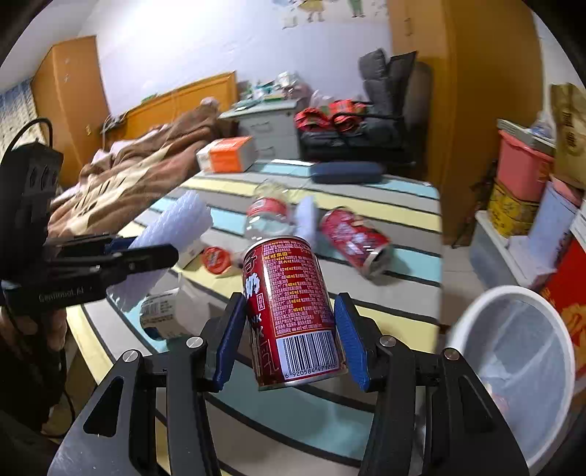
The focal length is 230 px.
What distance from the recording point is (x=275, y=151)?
109.5 cm

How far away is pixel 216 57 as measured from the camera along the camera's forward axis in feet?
3.645

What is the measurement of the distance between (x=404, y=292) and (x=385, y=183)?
0.257 m

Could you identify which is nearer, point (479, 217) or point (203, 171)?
point (203, 171)

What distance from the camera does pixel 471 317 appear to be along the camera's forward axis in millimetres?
166

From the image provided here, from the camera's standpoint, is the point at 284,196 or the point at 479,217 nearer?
the point at 284,196

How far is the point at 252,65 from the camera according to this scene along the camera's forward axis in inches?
44.91

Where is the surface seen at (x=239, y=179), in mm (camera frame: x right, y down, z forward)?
(-107, -142, 486)

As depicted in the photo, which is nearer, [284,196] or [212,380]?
[212,380]

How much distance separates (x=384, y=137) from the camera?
0.764 m

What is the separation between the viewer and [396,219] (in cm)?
31.6

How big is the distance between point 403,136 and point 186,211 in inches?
35.20

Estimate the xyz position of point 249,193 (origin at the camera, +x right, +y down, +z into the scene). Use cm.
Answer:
(-7.3, -9.8, 43.2)

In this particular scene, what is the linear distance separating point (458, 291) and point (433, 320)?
0.767 meters

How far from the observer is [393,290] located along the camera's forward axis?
22.6cm

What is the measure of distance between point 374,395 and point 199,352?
0.159 m

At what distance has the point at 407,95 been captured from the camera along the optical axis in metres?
0.685

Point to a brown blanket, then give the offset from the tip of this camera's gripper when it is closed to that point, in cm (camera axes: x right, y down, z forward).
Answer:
[121, 183], offset (-69.8, -28.6, 60.7)

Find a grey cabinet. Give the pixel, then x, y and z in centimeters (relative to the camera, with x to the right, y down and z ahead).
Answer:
(271, 128), at (-7.7, -56.6, 101.5)
